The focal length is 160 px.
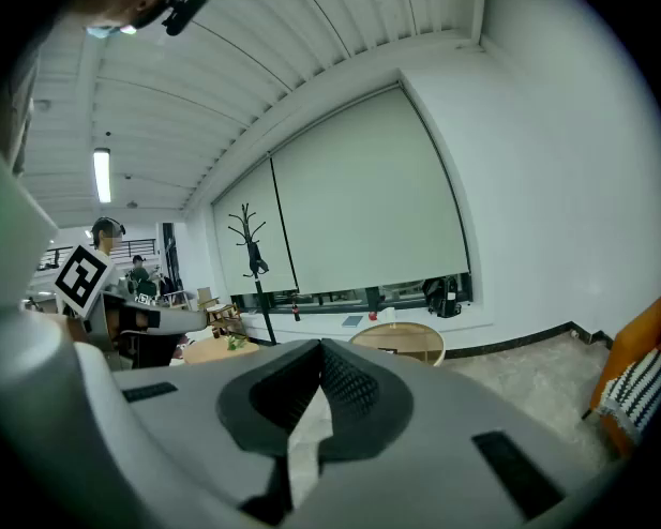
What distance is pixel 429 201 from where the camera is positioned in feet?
3.826

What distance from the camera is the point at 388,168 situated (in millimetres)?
1263

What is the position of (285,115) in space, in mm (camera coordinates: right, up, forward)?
(-486, 1662, 1378)

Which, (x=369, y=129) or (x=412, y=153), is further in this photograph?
(x=369, y=129)

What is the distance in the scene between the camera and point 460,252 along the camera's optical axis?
111.1 centimetres

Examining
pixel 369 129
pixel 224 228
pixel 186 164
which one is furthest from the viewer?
pixel 224 228

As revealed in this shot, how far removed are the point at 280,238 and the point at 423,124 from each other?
1.903 metres

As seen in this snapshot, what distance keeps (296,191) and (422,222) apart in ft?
4.388

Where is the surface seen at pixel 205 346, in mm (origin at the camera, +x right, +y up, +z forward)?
(-1367, -909, 1398)

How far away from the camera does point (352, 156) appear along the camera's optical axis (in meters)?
1.379

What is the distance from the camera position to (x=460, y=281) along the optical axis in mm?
1322

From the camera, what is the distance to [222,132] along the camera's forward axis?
4.845ft

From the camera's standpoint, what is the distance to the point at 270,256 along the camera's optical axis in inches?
79.73

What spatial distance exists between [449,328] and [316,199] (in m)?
1.672

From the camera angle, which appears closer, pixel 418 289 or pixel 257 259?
pixel 257 259

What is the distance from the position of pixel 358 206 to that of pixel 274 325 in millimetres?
1685

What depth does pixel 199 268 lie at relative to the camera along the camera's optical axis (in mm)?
2815

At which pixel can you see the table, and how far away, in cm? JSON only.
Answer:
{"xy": [409, 335], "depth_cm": 105.6}
